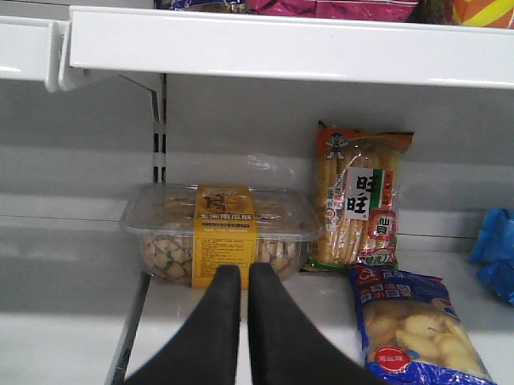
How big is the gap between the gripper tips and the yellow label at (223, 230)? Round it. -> 0.35 meters
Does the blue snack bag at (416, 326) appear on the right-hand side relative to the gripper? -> yes
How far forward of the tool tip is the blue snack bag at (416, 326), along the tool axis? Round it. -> 0.24 meters
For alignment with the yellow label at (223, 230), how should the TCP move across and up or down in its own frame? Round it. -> left: 0.02 meters and down: 0.14 meters
